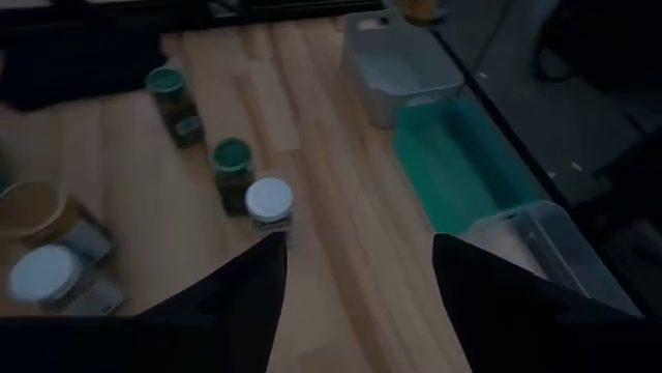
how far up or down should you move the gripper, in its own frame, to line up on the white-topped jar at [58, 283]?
11.2 cm down.
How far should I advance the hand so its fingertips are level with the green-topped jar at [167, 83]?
Approximately 32.1 cm.
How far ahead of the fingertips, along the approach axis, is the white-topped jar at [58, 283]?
Approximately 13.0 cm.
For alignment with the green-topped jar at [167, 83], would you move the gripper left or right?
Left.
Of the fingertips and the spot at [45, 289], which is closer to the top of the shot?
The fingertips.
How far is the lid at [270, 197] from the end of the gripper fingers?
Approximately 23.9 cm.
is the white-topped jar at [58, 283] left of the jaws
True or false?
True.
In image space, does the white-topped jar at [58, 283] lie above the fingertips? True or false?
False.
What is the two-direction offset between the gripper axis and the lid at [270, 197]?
7.3 cm left, then 7.1 cm down.
